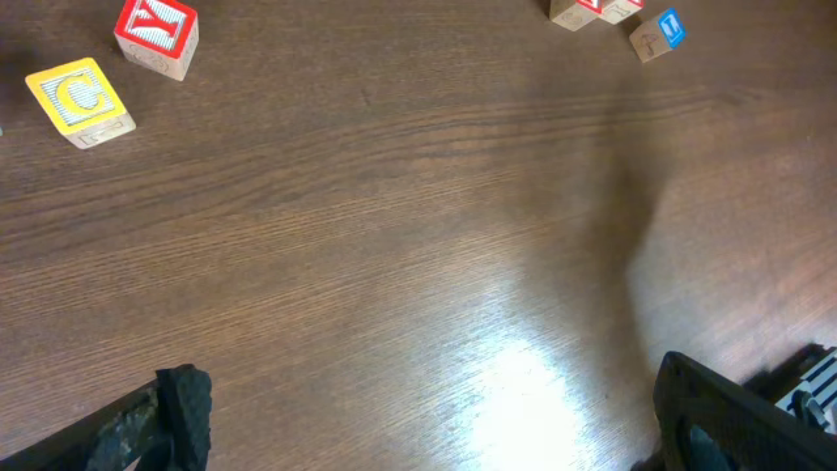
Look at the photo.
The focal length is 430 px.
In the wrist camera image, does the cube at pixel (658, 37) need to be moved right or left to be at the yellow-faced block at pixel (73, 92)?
Left
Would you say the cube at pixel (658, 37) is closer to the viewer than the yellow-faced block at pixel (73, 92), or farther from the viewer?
Farther
